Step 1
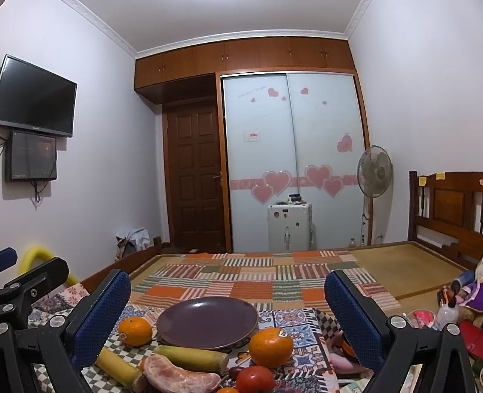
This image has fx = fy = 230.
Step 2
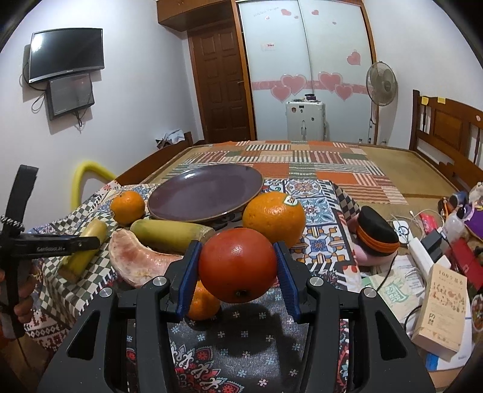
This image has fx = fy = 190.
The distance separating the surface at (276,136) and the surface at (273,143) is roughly 3.0 feet.
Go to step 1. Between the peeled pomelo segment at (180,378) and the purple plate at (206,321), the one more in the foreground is the peeled pomelo segment.
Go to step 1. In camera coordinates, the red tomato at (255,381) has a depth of 0.7 feet.
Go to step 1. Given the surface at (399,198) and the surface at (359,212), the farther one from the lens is the surface at (359,212).
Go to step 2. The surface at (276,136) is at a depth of 6.7 feet.
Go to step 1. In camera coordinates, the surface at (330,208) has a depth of 7.2 feet.
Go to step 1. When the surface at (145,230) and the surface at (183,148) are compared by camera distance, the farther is the surface at (183,148).
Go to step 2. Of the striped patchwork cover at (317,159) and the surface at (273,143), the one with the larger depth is the surface at (273,143).
